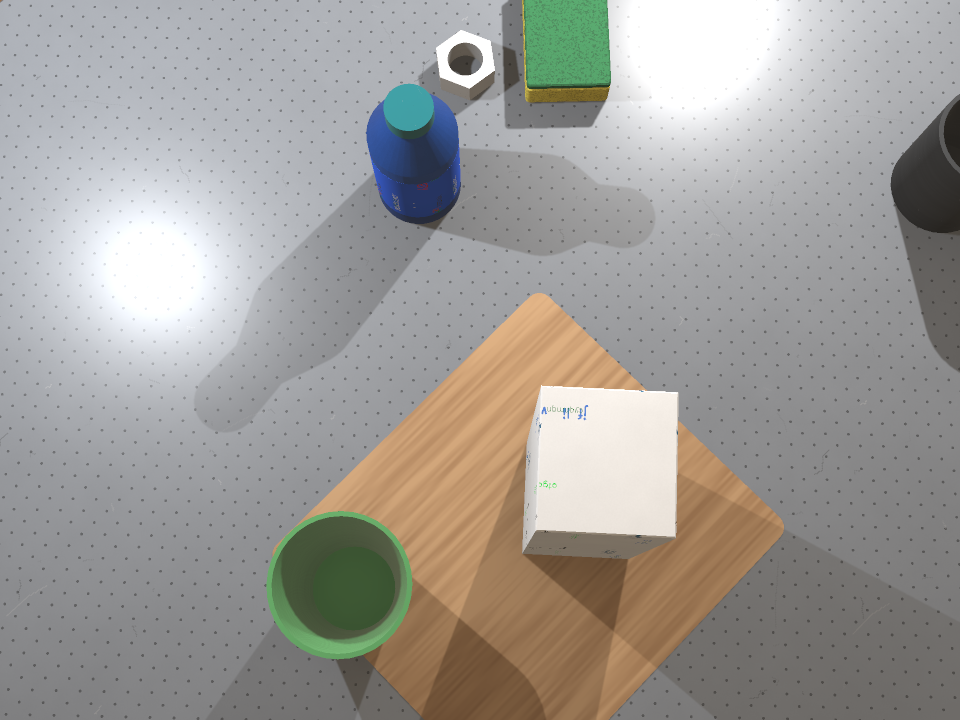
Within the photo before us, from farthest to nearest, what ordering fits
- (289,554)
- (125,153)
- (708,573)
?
(125,153) → (708,573) → (289,554)

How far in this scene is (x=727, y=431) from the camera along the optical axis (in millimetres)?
838

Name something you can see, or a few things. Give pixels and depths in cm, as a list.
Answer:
- nut (465, 48): 88.3 cm
- bottle (415, 154): 76.4 cm

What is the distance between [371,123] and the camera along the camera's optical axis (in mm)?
779

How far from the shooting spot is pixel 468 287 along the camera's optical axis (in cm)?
85.9

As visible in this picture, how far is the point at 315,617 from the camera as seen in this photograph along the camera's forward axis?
2.602 ft

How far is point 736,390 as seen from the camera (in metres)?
0.84

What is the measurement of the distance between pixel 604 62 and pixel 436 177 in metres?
0.16

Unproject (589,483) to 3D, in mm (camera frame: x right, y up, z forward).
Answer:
(55, -62, 624)

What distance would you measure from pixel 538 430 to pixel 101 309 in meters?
0.37

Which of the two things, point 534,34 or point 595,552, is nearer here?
point 595,552

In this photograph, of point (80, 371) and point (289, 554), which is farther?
point (80, 371)

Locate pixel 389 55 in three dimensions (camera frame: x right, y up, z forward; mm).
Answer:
(-65, 218, 894)

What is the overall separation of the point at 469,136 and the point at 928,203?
31.4cm

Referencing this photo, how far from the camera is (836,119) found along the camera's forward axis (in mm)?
884

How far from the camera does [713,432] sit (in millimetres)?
838

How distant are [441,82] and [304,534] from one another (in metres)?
0.34

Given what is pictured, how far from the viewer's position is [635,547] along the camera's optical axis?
2.303 ft
